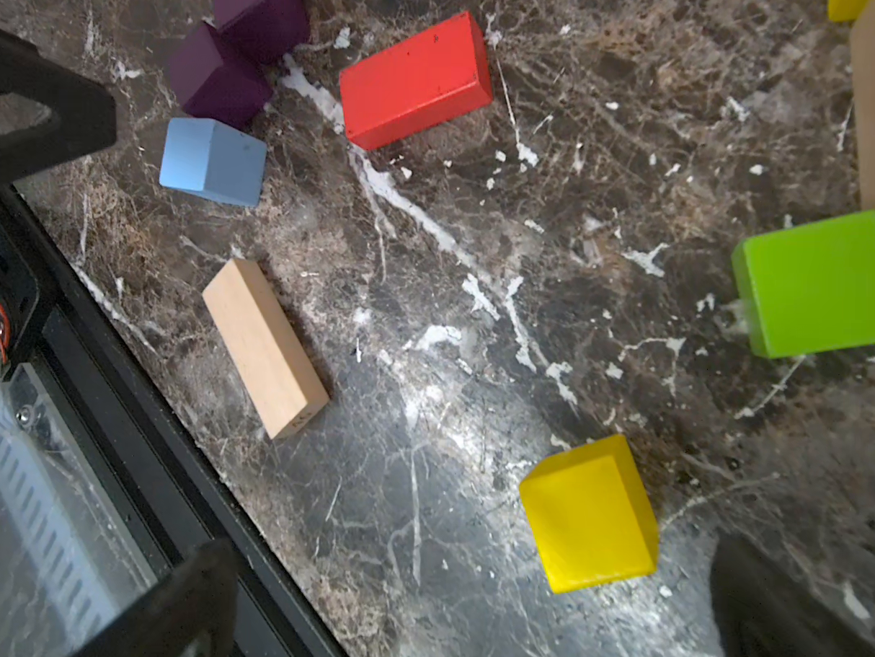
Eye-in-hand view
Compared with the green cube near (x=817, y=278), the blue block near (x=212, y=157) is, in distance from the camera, farther.
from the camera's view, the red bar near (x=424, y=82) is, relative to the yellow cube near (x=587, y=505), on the left.
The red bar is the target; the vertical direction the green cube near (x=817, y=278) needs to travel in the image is up.
